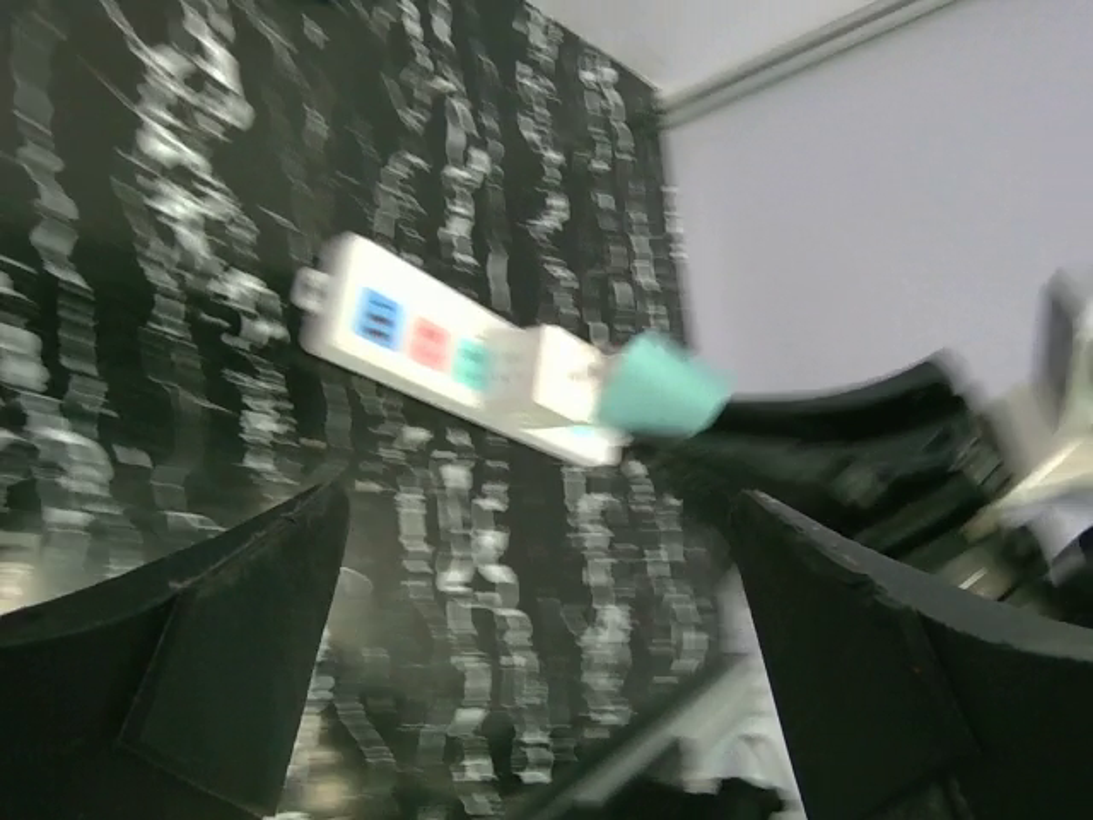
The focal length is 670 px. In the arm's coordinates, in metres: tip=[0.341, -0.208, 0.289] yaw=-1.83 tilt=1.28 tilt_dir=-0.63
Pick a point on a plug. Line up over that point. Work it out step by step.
Plug: at (561, 374)
Spot straight below the gripper: (105, 535)
Gap right in the picture ≈ 0.237 m
Gap up in the picture ≈ 0.122 m
Picture right, in the arm's axes = (cos(yaw), sin(yaw)) = (cos(-1.83), sin(-1.83)) = (-0.256, -0.967)
Picture up, in the arm's axes = (-sin(yaw), cos(yaw)) = (0.967, -0.256)
Move = gap right * picture right + gap up * picture up = 0.237 * (-0.256, -0.967) + 0.122 * (0.967, -0.256) = (0.057, -0.260) m
New position = tip + move = (0.341, -0.208) + (0.057, -0.260) = (0.398, -0.468) m
Length of the move = sqrt(0.057^2 + (-0.260)^2) = 0.266 m
Lined up before moving (within 0.02 m)? 0.266 >= 0.02, so no
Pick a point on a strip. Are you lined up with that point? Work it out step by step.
Strip: at (453, 351)
Spot straight below the gripper: (105, 535)
Gap right in the picture ≈ 0.188 m
Gap up in the picture ≈ 0.138 m
Picture right, in the arm's axes = (cos(yaw), sin(yaw)) = (cos(-1.83), sin(-1.83)) = (-0.256, -0.967)
Picture up, in the arm's axes = (-sin(yaw), cos(yaw)) = (0.967, -0.256)
Move = gap right * picture right + gap up * picture up = 0.188 * (-0.256, -0.967) + 0.138 * (0.967, -0.256) = (0.085, -0.217) m
New position = tip + move = (0.341, -0.208) + (0.085, -0.217) = (0.426, -0.425) m
Length of the move = sqrt(0.085^2 + (-0.217)^2) = 0.233 m
Lined up (within 0.02 m)? 0.233 >= 0.02, so no
